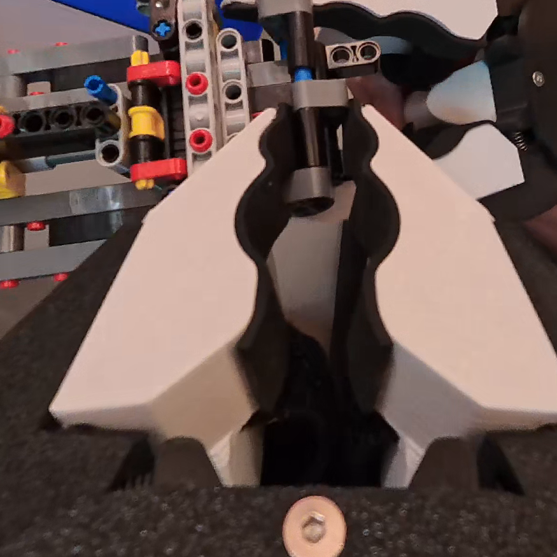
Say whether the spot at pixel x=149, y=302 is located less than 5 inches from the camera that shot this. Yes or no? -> Yes.
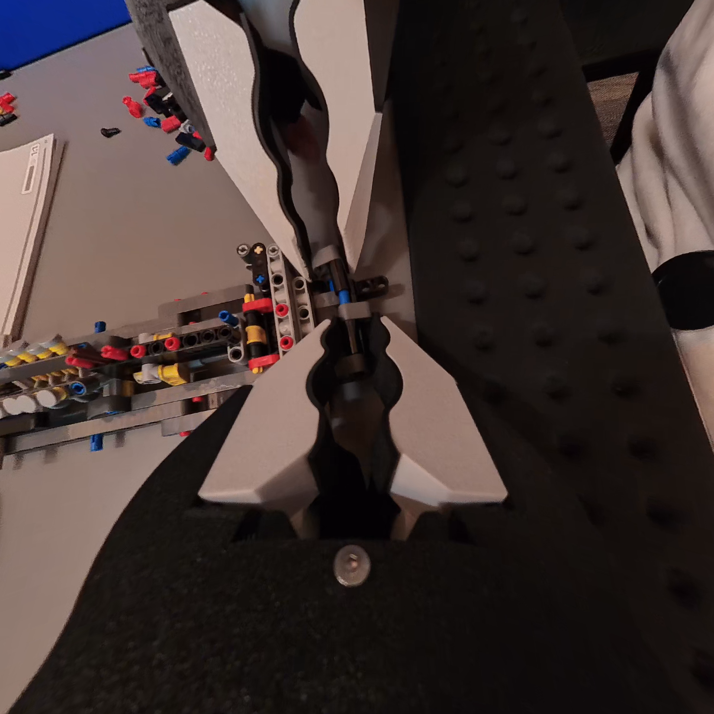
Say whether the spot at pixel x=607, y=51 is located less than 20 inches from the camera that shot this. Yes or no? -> Yes.
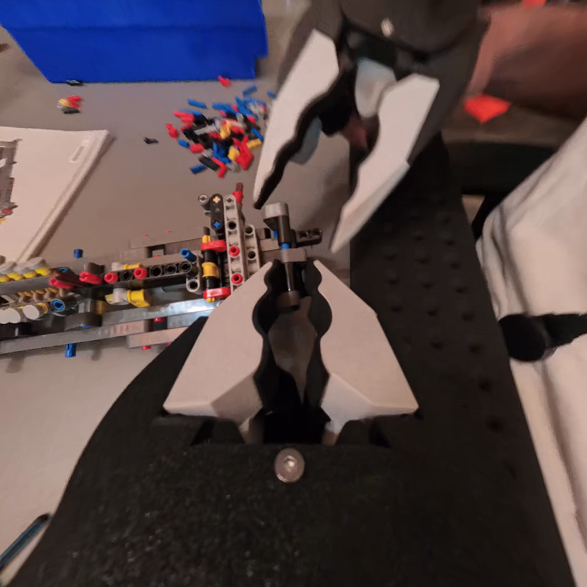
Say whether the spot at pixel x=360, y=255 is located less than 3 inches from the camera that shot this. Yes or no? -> No.
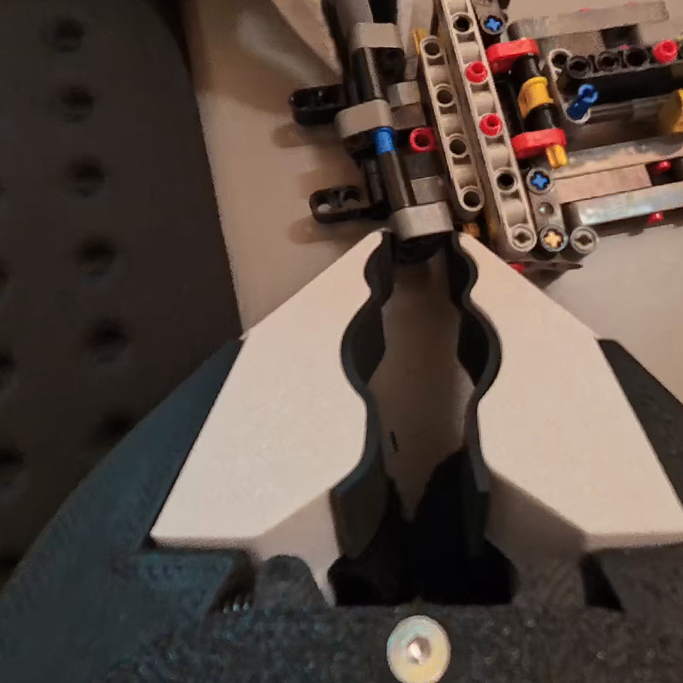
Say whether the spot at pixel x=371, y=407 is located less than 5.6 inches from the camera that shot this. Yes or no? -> Yes.
